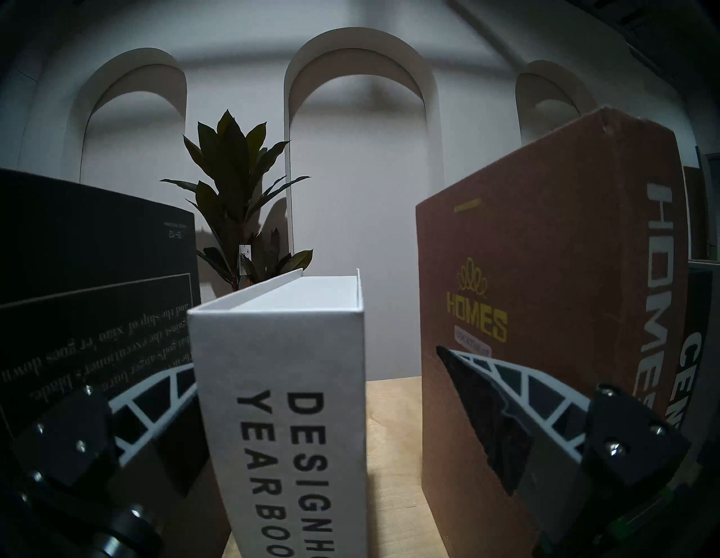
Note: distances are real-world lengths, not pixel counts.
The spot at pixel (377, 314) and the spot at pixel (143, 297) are 57.9 inches apart.
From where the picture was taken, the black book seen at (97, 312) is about 4.0 inches away.
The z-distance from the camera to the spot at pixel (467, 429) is 5.8 inches.
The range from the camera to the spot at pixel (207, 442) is 2.8 inches.
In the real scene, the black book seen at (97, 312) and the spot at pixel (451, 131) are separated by 63.0 inches, point to point.
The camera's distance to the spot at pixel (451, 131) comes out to 53.4 inches.
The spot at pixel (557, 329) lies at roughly 3.1 inches from the camera.
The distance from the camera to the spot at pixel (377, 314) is 61.8 inches.
